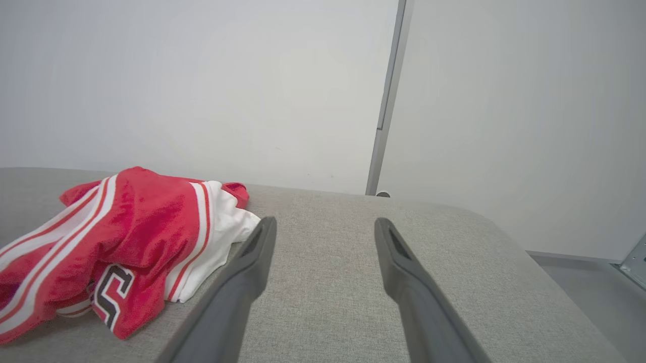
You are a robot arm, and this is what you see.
Looking at the black-and-white character at pixel (114, 292) and pixel (243, 102), what sits nearer the lens is the black-and-white character at pixel (114, 292).
Out of pixel (206, 232) and pixel (427, 157), the one further from the camera is pixel (427, 157).
Pixel (404, 86) appears at a camera distance of 57.8 cm.
